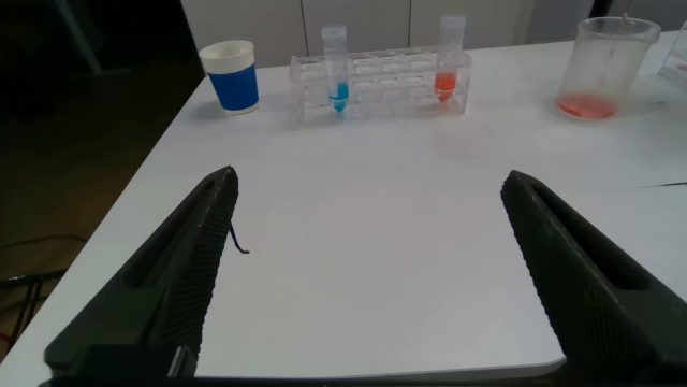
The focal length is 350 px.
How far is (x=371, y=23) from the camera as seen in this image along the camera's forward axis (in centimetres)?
131.0

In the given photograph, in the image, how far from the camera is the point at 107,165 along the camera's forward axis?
1.954 metres

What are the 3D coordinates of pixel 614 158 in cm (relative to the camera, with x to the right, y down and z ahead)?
(31.0, -3.8, 38.4)

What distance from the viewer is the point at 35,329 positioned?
0.923 ft

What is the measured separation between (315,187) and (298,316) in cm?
15.5

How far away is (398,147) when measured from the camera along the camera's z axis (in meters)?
0.434

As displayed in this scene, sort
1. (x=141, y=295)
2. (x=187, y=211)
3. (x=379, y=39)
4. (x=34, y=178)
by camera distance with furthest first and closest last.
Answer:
(x=34, y=178)
(x=379, y=39)
(x=187, y=211)
(x=141, y=295)

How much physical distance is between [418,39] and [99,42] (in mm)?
3177

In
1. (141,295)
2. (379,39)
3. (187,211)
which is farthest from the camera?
(379,39)

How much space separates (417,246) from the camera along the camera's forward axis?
31.4cm

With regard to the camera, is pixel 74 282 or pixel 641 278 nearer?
pixel 641 278

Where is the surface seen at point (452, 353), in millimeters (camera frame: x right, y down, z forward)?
(81, 112, 241)

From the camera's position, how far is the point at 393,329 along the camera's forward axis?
0.845 ft

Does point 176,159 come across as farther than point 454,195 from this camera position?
Yes

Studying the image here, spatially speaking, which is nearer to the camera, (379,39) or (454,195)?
(454,195)

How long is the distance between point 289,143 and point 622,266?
0.415 m

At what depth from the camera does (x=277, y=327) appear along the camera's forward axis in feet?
0.875

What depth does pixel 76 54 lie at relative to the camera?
118.04 inches

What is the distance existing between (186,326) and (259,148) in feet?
1.311

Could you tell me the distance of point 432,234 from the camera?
32.3 cm

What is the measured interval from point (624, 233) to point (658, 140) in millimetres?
184

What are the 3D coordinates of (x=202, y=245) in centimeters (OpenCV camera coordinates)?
(-3.3, 1.3, 8.5)

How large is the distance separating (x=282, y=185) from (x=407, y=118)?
20.6cm
